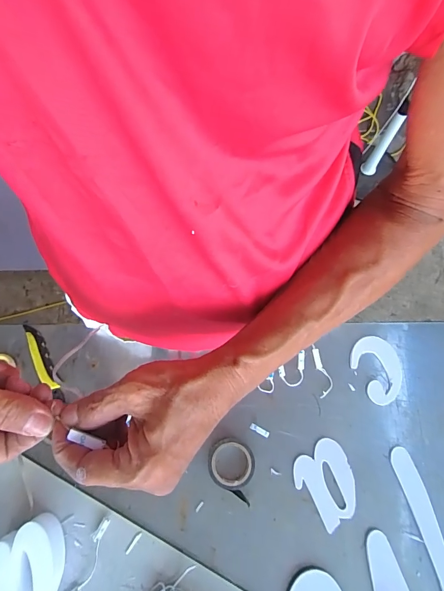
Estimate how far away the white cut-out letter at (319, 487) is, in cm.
44.7
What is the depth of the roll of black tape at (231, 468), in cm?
44.1
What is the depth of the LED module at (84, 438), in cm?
25.2
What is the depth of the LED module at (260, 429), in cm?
46.5
